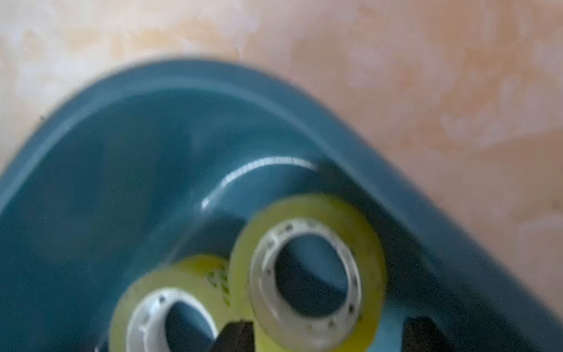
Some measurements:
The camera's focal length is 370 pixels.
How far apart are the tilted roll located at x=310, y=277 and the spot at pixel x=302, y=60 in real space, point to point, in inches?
My estimate is 2.8in.
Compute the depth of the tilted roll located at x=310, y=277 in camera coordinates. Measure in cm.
That's 12.5cm.
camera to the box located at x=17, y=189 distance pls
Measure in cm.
Estimated at 8.7cm.
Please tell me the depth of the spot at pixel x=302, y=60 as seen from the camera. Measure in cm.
Roughly 13.4cm.
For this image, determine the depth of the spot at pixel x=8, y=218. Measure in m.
0.091m from the camera.
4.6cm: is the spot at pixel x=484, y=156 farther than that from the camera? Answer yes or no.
yes
